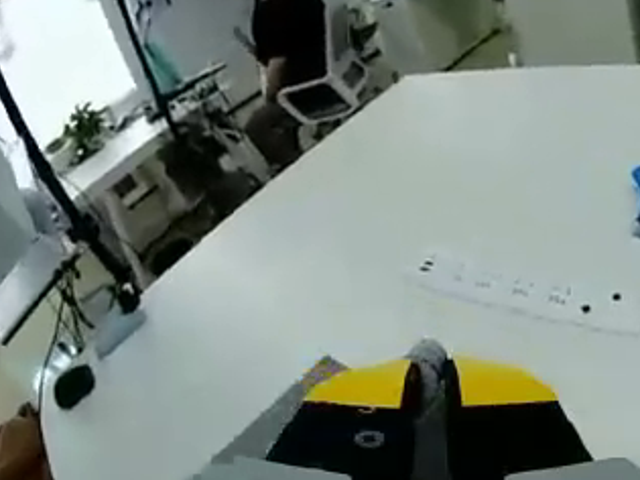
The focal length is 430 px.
Q1. Is pixel (399, 131) nearer the camera than pixel (118, 175), or is it the reverse?
[A] pixel (118, 175)
[B] pixel (399, 131)
A1. B

Q2. What's the as-the-crow-flies distance from pixel (163, 316) to pixel (510, 334)?
[A] 54.5 centimeters
[B] 7.6 centimeters
[C] 28.2 centimeters
[D] 14.6 centimeters
A2. A

Q3. Estimate the true distance between pixel (608, 263) and pixel (399, 131).
[A] 31.9 centimeters
[B] 55.1 centimeters
A3. B

Q4. Does the camera see pixel (163, 316) from a shorter distance than pixel (626, 190)?
[A] No
[B] Yes
A4. A

Q5. What's the as-the-crow-flies distance from pixel (626, 190) to pixel (118, 175)?
[A] 2035.0 centimeters
[B] 212.7 centimeters
[C] 958.7 centimeters
[D] 451.6 centimeters
A5. B

